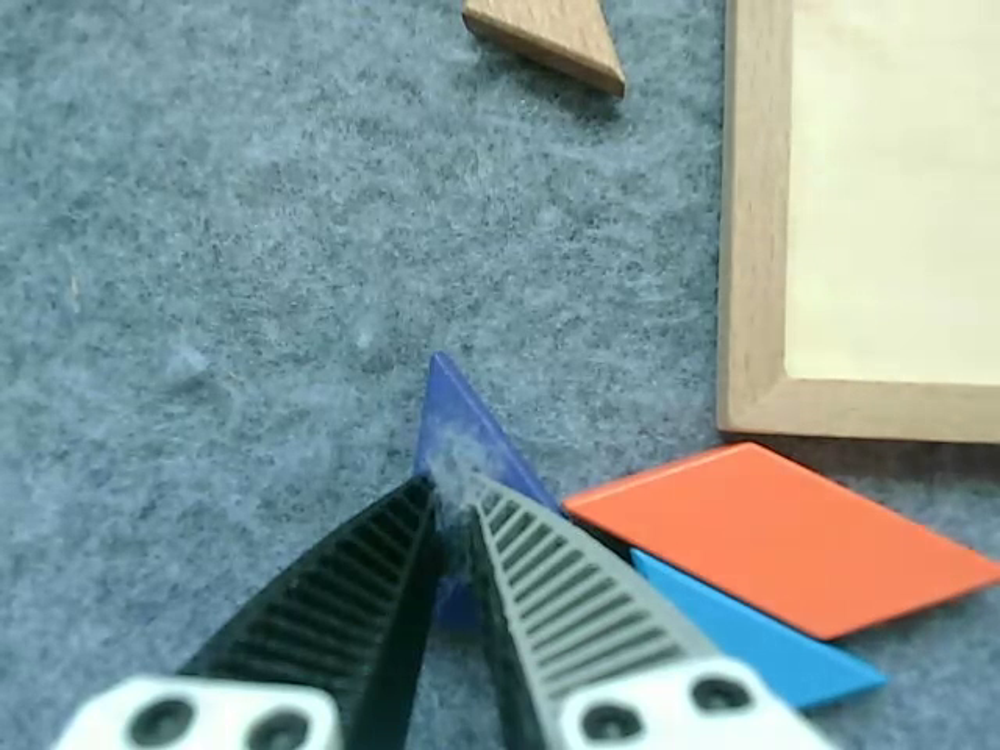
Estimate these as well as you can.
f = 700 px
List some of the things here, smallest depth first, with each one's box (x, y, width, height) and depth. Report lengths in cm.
- light blue triangle: [631, 548, 255, 161], 11.7 cm
- orange parallelogram tile: [564, 444, 436, 195], 11.8 cm
- light blue triangle: [414, 352, 147, 278], 12.6 cm
- wooden tray: [719, 0, 281, 442], 12.7 cm

